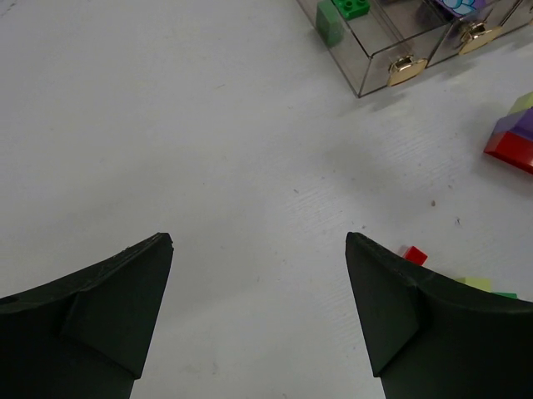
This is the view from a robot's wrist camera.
If a perception system reported the purple lego near (x=519, y=122)'s side relative to the gripper in the camera view with left and right swapped by a bug, which side would it report, right or left? -> left
If a divider were set up midway between the green lego near (x=330, y=28) and the purple lego near (x=519, y=122), which compartment would the purple lego near (x=519, y=122) end up in, from the camera's view: right or left? -> right
To crop the green lego near (x=330, y=28) out of the photo while keeping the purple lego near (x=519, y=122), which edge should you trim from: top or bottom? -> top
Reading the image line by line, starting at the top like a page of text, which of the purple lego near (x=519, y=122) or the green lego near (x=330, y=28) comes earlier? -> the green lego
In the camera's view, which direction should the gripper travel to reach the green lego near (x=330, y=28), left or right? -> right
